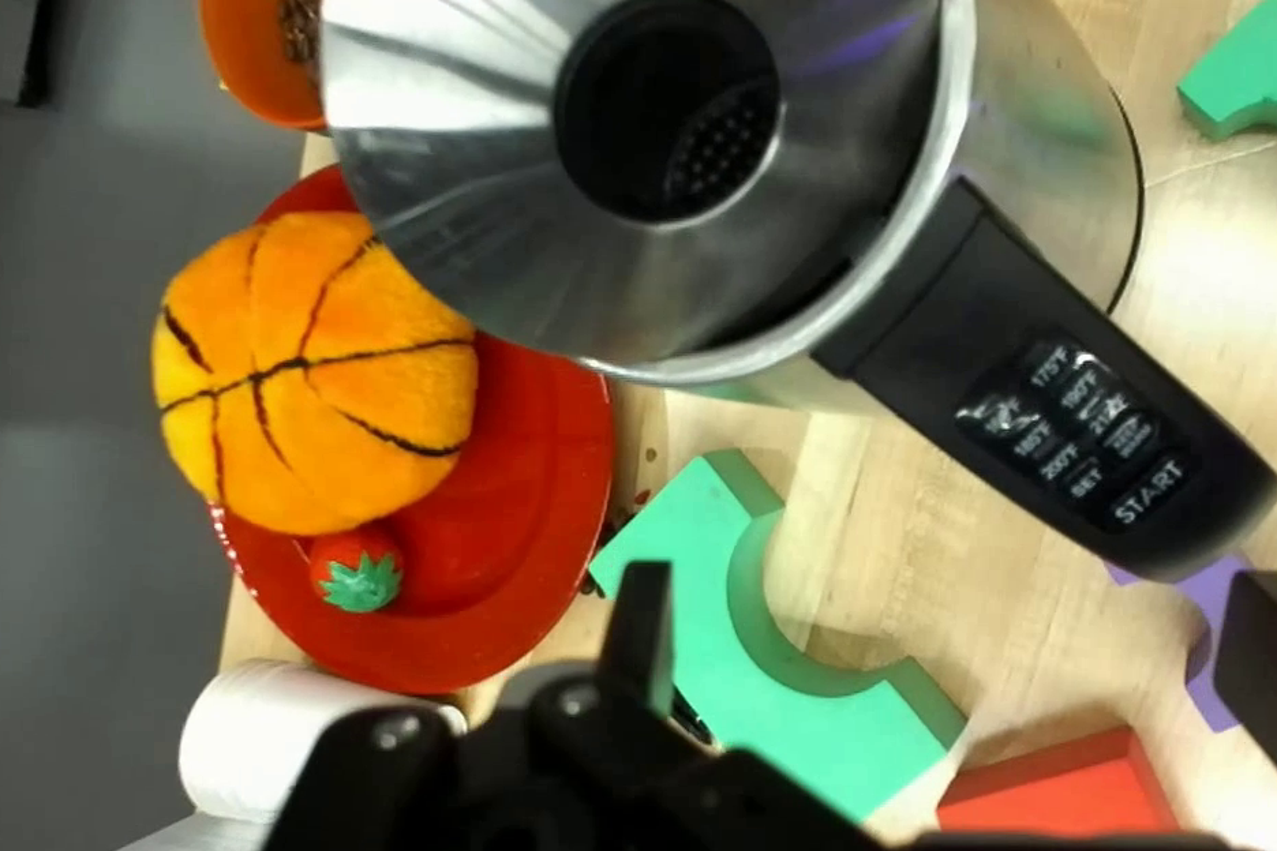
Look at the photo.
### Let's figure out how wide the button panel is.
Somewhere near 2.4 centimetres.

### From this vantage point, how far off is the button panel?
Maybe 19.0 centimetres.

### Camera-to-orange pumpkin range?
40.0 centimetres from the camera.

